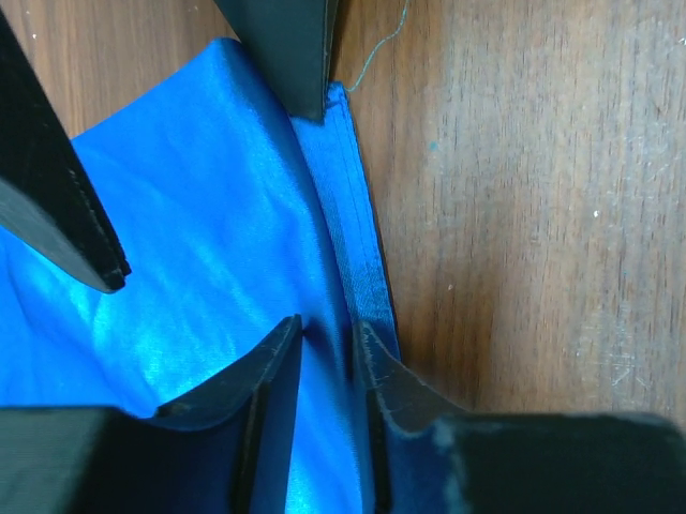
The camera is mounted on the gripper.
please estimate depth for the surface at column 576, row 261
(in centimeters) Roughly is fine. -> approximately 12 centimeters
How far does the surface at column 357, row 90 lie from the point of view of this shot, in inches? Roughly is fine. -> approximately 6 inches
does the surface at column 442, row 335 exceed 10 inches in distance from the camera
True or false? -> false
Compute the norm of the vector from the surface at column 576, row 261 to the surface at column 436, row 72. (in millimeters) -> approximately 74 millimeters
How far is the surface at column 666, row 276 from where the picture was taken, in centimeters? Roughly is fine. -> approximately 12 centimeters
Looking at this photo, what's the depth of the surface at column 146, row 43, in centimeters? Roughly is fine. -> approximately 18 centimeters
